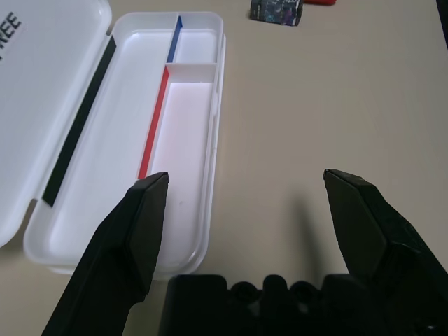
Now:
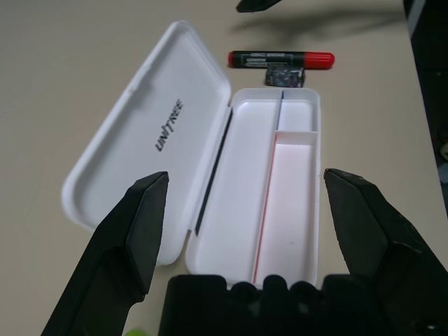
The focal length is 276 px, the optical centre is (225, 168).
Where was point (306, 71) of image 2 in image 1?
[302, 4]
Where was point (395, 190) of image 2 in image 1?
[419, 166]
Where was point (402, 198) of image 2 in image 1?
[427, 176]
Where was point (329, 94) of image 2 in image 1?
[333, 35]
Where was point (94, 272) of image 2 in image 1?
on the gripper
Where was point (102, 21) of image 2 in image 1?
out of view
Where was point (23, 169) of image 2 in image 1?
out of view
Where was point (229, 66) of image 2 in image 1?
out of view
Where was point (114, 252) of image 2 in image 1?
on the gripper
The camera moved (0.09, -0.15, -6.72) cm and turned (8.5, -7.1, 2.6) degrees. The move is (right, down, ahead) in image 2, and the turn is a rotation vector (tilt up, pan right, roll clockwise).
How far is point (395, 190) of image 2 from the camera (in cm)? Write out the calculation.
Same point in image 1: (419, 166)
Lens distortion: small
Without the rotation = (419, 166) rotated by (-8.5, 7.1, -2.6) degrees = (478, 199)
Shift in x = 478 − 395 = 83 px
Pixels from centre = 478 − 225 = 253 px
Depth = (focal length × move right − pixels from centre × move ahead) / shift = (276 × 0.09 − 253 × (-6.72)) / 83 = (24.84 − (-1700.16)) / 83 = 1725 / 83 = 20.8 cm
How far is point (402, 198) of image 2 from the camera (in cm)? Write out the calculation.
Same point in image 1: (427, 176)
Lens distortion: small
Without the rotation = (427, 176) rotated by (-8.5, 7.1, -2.6) degrees = (490, 209)
Shift in x = 490 − 402 = 88 px
Pixels from centre = 490 − 225 = 265 px
Depth = (focal length × move right − pixels from centre × move ahead) / shift = (276 × 0.09 − 265 × (-6.72)) / 88 = (24.84 − (-1780.8)) / 88 = 1805.64 / 88 = 20.5 cm
